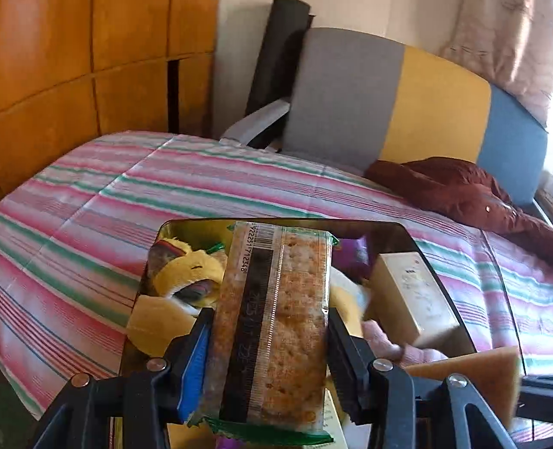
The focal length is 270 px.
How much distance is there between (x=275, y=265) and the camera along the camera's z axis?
0.390 ft

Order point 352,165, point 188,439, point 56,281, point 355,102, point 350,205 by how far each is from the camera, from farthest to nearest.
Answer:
point 352,165
point 355,102
point 350,205
point 56,281
point 188,439

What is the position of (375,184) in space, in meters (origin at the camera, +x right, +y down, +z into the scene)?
(0.188, -0.078, 0.475)

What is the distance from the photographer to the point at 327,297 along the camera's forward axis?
4.41 inches

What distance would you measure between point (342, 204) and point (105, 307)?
35.5cm

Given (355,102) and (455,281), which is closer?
(455,281)

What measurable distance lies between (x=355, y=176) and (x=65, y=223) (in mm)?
507

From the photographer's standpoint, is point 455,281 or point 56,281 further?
point 455,281

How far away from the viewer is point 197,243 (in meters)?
0.281

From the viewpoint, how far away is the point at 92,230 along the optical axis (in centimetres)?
29.8

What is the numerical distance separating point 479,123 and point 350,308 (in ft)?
3.347

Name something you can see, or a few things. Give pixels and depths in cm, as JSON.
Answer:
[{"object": "gold-lined box", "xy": [412, 295], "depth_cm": 21.2}, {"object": "cracker packet", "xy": [274, 321], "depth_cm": 10.2}]

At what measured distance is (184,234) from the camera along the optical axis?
272 mm

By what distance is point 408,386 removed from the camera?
0.062 meters

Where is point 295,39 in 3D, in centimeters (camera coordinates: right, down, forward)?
(8.2, -76.6, 90.0)

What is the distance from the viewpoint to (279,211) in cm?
37.5

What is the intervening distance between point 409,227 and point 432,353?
25.1 centimetres

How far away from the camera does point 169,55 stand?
85.6cm
